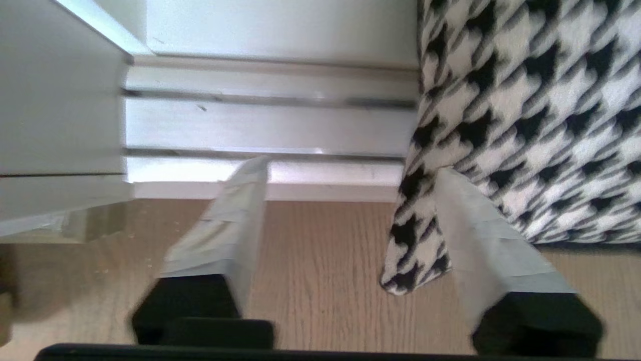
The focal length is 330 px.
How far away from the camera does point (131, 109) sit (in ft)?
0.739

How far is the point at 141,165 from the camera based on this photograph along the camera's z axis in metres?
0.231

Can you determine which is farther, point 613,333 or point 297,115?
point 613,333

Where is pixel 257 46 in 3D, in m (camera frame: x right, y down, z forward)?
(-0.045, -0.100, 0.233)

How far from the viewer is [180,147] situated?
0.233m

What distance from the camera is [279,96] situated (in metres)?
0.239

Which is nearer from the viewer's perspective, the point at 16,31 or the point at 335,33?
the point at 16,31

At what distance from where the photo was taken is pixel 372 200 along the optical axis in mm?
313

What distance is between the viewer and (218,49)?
0.755 ft

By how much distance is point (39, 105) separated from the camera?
15.1 centimetres

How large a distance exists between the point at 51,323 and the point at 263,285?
0.191m

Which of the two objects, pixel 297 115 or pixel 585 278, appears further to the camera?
pixel 585 278

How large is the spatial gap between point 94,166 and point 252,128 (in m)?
0.101

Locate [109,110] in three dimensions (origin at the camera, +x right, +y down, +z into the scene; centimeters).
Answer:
(-13.3, -4.7, 20.3)

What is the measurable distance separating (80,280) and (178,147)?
17.3 centimetres

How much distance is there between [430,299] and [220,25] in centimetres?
31.2

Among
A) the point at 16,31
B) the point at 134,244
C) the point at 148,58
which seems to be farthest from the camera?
the point at 134,244

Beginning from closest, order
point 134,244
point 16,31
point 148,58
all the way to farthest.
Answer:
point 16,31
point 148,58
point 134,244

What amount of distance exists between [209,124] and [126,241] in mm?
151

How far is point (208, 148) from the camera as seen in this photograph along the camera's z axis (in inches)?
9.26

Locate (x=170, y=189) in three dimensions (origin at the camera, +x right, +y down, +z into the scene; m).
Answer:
(-0.115, 0.003, 0.247)

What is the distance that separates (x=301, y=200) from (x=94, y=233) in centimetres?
17.0

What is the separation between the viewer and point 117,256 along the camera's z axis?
0.297 m
